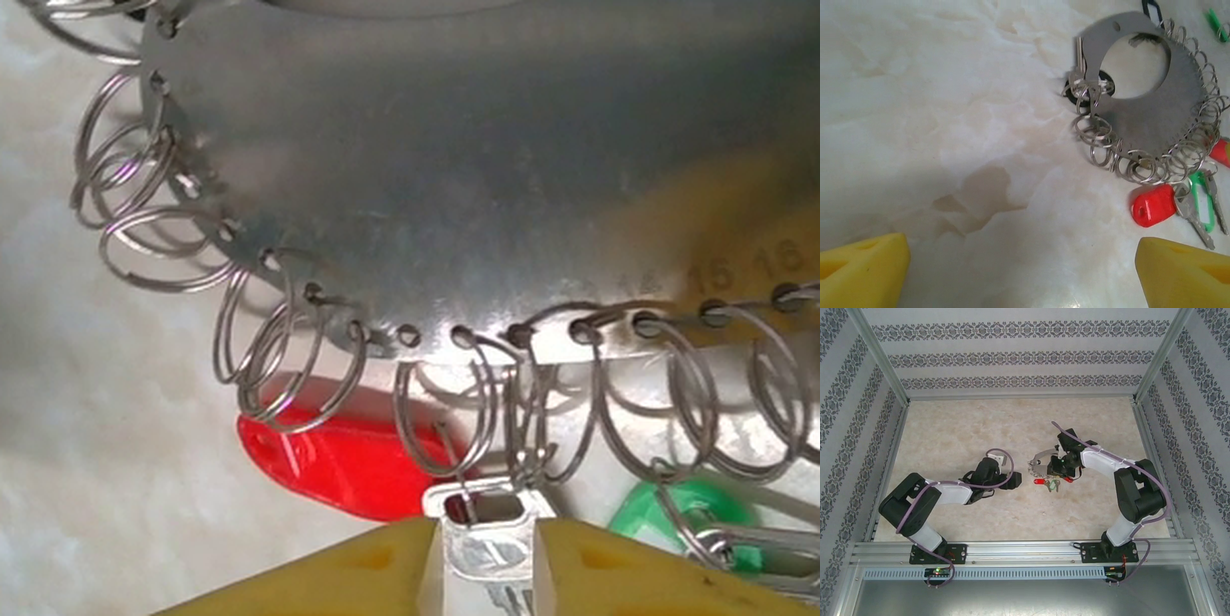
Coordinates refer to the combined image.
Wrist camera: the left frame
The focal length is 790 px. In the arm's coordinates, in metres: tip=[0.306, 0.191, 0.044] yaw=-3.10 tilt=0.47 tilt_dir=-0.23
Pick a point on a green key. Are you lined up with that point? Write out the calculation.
Green key: at (696, 506)
Spot straight below the gripper: (585, 421)
Gap right in the picture: about 0.018 m
Gap up in the picture: about -0.010 m
Picture right, in the arm's axes = (cos(yaw), sin(yaw)) = (cos(-3.10), sin(-3.10)) = (-0.999, -0.042)
Picture up, in the arm's axes = (-sin(yaw), cos(yaw)) = (0.042, -0.999)
Move = gap right * picture right + gap up * picture up = 0.018 * (-0.999, -0.042) + (-0.010) * (0.042, -0.999) = (-0.018, 0.009) m
New position = tip + move = (0.306, 0.191) + (-0.018, 0.009) = (0.288, 0.200) m
Distance to move = sqrt((-0.018)^2 + 0.009^2) = 0.02012 m
Lined up (within 0.02 m)? 0.02012 >= 0.02, so no
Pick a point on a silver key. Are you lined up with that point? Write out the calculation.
Silver key: at (499, 524)
Spot straight below the gripper: (585, 421)
Gap right in the picture: about -0.014 m
Gap up in the picture: about -0.022 m
Picture right, in the arm's axes = (cos(yaw), sin(yaw)) = (cos(-3.10), sin(-3.10)) = (-0.999, -0.042)
Picture up, in the arm's axes = (-sin(yaw), cos(yaw)) = (0.042, -0.999)
Move = gap right * picture right + gap up * picture up = -0.014 * (-0.999, -0.042) + (-0.022) * (0.042, -0.999) = (0.013, 0.023) m
New position = tip + move = (0.306, 0.191) + (0.013, 0.023) = (0.319, 0.214) m
Distance to move = sqrt(0.013^2 + 0.023^2) = 0.026 m
Lined up (within 0.02 m)? 0.026 >= 0.02, so no
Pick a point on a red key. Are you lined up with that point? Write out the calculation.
Red key: at (314, 453)
Spot straight below the gripper: (585, 421)
Gap right in the picture: about -0.050 m
Gap up in the picture: about -0.017 m
Picture right, in the arm's axes = (cos(yaw), sin(yaw)) = (cos(-3.10), sin(-3.10)) = (-0.999, -0.042)
Picture up, in the arm's axes = (-sin(yaw), cos(yaw)) = (0.042, -0.999)
Move = gap right * picture right + gap up * picture up = -0.050 * (-0.999, -0.042) + (-0.017) * (0.042, -0.999) = (0.049, 0.019) m
New position = tip + move = (0.306, 0.191) + (0.049, 0.019) = (0.355, 0.210) m
Distance to move = sqrt(0.049^2 + 0.019^2) = 0.053 m
Lined up (within 0.02 m)? 0.053 >= 0.02, so no
